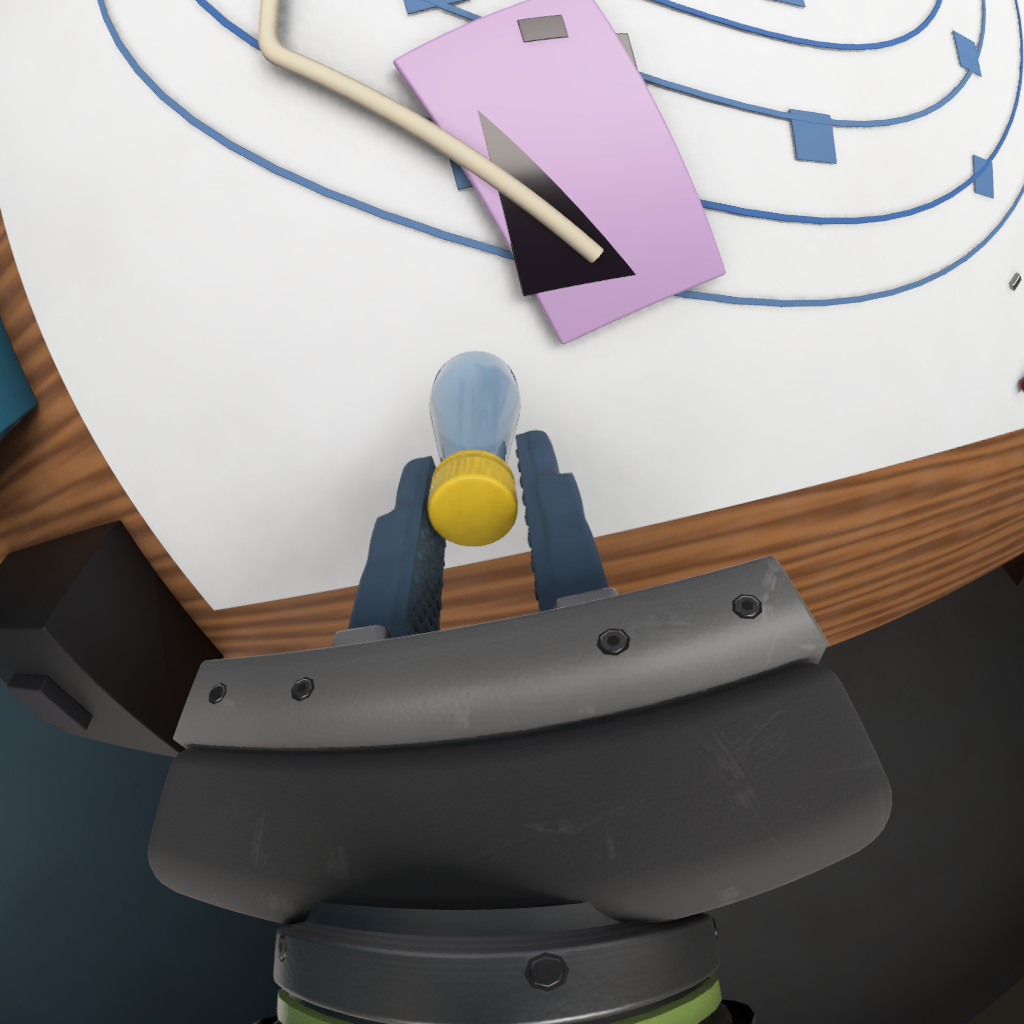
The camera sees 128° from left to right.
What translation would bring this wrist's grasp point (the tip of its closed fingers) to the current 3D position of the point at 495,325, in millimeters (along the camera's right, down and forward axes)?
(2, -79, 63)

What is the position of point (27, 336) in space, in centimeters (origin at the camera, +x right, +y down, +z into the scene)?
(-34.9, -12.7, 17.6)

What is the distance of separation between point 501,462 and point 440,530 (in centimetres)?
2.5

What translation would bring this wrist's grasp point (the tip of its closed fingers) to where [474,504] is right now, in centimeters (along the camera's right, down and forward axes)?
(0.1, 1.3, -3.6)

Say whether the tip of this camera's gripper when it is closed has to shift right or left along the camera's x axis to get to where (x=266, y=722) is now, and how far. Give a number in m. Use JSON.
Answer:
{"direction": "left", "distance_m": 0.030}

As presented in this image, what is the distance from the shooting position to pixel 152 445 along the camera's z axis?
0.238m

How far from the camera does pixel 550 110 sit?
0.470 ft

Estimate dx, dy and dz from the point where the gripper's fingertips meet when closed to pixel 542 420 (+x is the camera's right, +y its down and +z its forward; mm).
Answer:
(28, -36, 97)

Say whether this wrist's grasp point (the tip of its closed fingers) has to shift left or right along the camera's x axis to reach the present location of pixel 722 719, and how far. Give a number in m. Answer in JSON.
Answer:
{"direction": "right", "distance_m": 0.036}

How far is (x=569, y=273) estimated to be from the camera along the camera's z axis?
0.191 m

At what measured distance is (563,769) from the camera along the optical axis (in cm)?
4.8

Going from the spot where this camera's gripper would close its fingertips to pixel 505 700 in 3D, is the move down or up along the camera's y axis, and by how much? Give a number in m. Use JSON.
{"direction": "down", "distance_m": 0.040}

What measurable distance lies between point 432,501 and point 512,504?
2.1cm

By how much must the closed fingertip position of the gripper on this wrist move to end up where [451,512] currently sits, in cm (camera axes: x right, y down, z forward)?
(-0.5, 1.5, -3.5)

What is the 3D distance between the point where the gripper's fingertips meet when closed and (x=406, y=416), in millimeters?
109

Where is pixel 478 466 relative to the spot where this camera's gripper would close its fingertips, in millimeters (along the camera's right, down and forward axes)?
(2, 3, -37)

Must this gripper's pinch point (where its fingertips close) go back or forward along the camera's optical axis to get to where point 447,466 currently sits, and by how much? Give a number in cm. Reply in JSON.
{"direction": "back", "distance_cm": 3.4}

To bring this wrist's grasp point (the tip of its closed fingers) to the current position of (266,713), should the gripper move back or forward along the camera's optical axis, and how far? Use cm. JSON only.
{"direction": "back", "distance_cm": 9.0}

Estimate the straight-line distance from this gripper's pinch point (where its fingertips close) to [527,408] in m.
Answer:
0.103

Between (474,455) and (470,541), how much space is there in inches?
0.93
